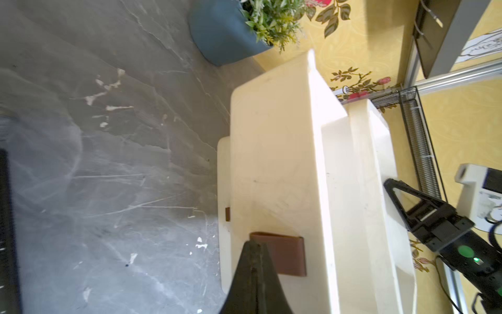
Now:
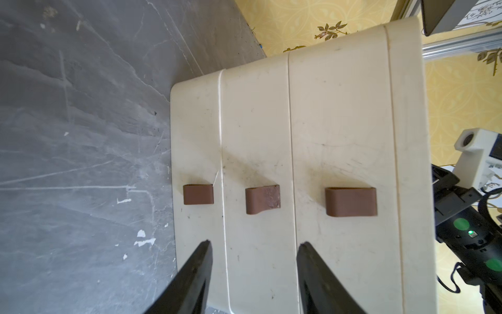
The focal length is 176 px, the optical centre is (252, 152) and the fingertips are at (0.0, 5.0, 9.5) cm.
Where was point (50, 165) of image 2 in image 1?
[161, 194]
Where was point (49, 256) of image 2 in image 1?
[158, 244]
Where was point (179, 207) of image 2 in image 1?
[222, 223]
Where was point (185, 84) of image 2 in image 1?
[226, 138]
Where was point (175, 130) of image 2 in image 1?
[220, 170]
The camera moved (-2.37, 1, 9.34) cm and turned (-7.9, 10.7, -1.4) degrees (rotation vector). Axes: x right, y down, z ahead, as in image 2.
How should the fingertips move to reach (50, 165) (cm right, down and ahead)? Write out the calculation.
Match in image 1: (161, 194)
Lens distortion: small
With the camera's turn undone = (161, 194) rotated by (7.9, -10.7, 1.4) degrees = (116, 170)
Parallax in x = 116 - 50 = 66 px
Pixels from centre = 116 - 252 = -136 px
Depth = (focal length * move right - pixels from centre * move ahead) / parallax = (176 * (-2.37) - (-136) * 9.34) / 66 = (-417.12 - (-1270.24)) / 66 = 853.12 / 66 = 12.9 cm
Right of the camera = (x - centre x) * depth / focal length = (50 - 252) * 12.9 / 176 = -14.8 cm
Down from the camera = (y - centre y) * depth / focal length = (165 - 152) * 12.9 / 176 = 1.0 cm
From the fingertips = (right, down, depth) - fingertips = (-14.8, 1.0, 12.9) - (0.0, 5.0, 9.5) = (-14.8, -4.0, 3.4) cm
Would closing now pinch that exact spot? no
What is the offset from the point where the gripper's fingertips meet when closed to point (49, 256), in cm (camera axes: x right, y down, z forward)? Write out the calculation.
Match in image 1: (158, 244)
Lens distortion: small
With the camera's turn undone = (158, 244) rotated by (7.9, -10.7, 1.4) degrees = (116, 221)
Parallax in x = 116 - 49 = 67 px
Pixels from centre = 116 - 252 = -136 px
Depth = (focal length * move right - pixels from centre * move ahead) / parallax = (176 * (-2.37) - (-136) * 9.34) / 67 = (-417.12 - (-1270.24)) / 67 = 853.12 / 67 = 12.7 cm
Right of the camera ~ -14.7 cm
Down from the camera ~ 7.1 cm
From the fingertips = (right, down, depth) - fingertips = (-14.7, 7.1, 12.7) - (0.0, 5.0, 9.5) = (-14.7, 2.1, 3.2) cm
Would closing now pinch that exact spot? no
